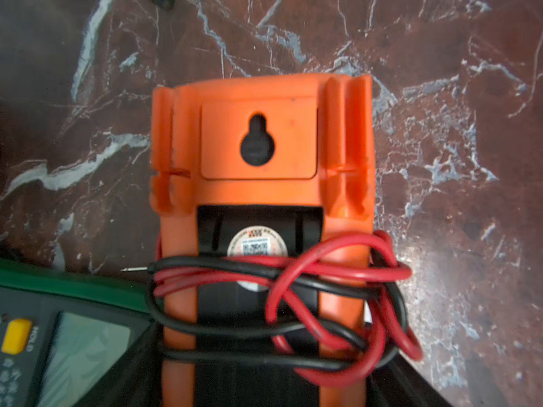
[request] Which would the camera see as farther away: the orange meter at [259, 141] or the point at [33, 148]?
(A) the point at [33, 148] (B) the orange meter at [259, 141]
[reply] A
[request] How far does the camera sit from the point at [510, 146]?
(A) 28.6 inches (B) 4.9 inches (C) 15.9 inches (D) 8.8 inches
[reply] B
[request] please estimate depth for the point at [460, 214]
(A) 7.7 inches (B) 4.8 inches
[reply] B
[request] Which one is closer to the lens, the point at [445, 51] or the point at [80, 363], in this image?
(A) the point at [80, 363] (B) the point at [445, 51]
[reply] A
[request] Looking at this photo, what's the depth of the point at [485, 155]?
(A) 2.4 inches (B) 4.9 inches
[reply] B
[request] What depth does the camera see the point at [439, 98] at?
(A) 5.1 inches (B) 3.6 inches (C) 2.6 inches (D) 7.3 inches
[reply] A
[request] Not the pixel distance, the real one: how far is the orange meter at [259, 141] from the point at [445, 51]?
(A) 2.9 inches (B) 5.4 inches (C) 1.5 inches (D) 0.8 inches
[reply] B
